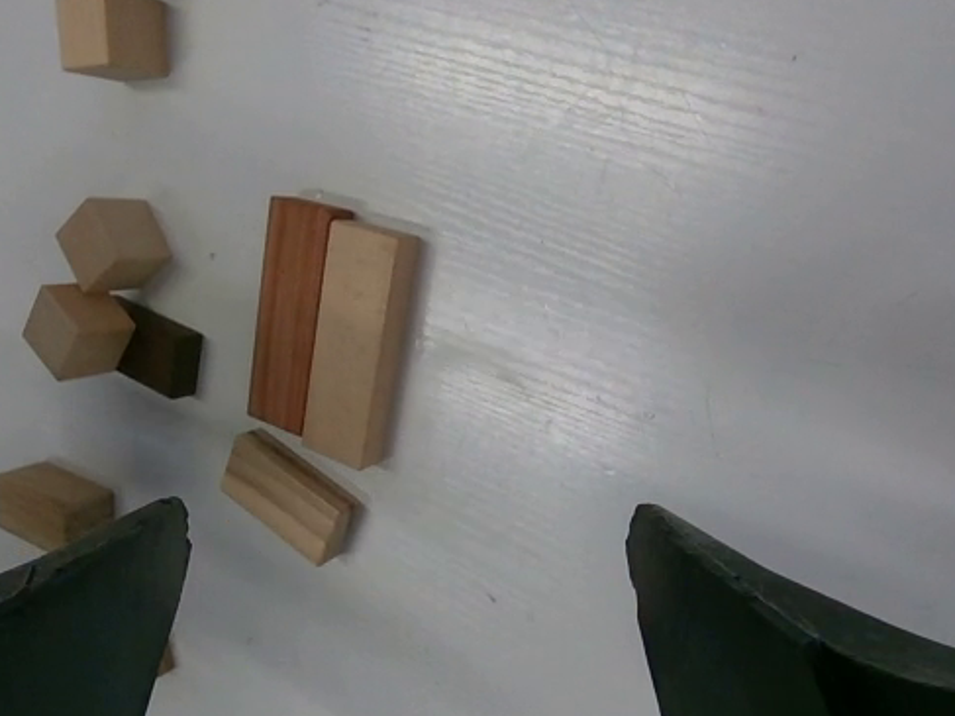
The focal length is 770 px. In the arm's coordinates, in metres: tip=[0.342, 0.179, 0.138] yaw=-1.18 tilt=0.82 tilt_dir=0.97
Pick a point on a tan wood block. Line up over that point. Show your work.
Tan wood block: pixel (371, 263)
Spot straight below the gripper: (614, 407)
Gap right in the picture ≈ -0.085 m
Gap up in the picture ≈ 0.046 m
Picture right, in the arm's axes = (cos(yaw), sin(yaw)) = (cos(-1.18), sin(-1.18)) = (0.381, -0.925)
Picture up, in the arm's axes = (-sin(yaw), cos(yaw)) = (0.925, 0.381)
Move = gap right * picture right + gap up * picture up = -0.085 * (0.381, -0.925) + 0.046 * (0.925, 0.381) = (0.010, 0.096) m
Target = tip + move = (0.342, 0.179) + (0.010, 0.096) = (0.352, 0.275) m
Distance to move = sqrt(0.010^2 + 0.096^2) = 0.097 m
Lined up before moving (within 0.02 m)? 0.097 >= 0.02, so no
